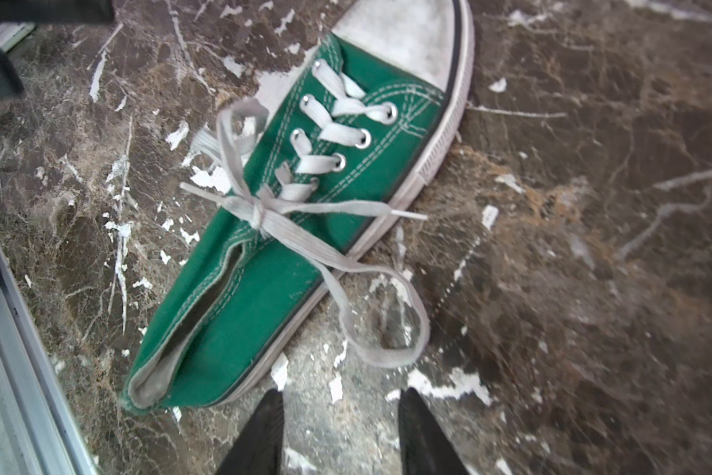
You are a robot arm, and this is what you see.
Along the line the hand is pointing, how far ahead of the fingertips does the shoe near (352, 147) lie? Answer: roughly 10.1 centimeters
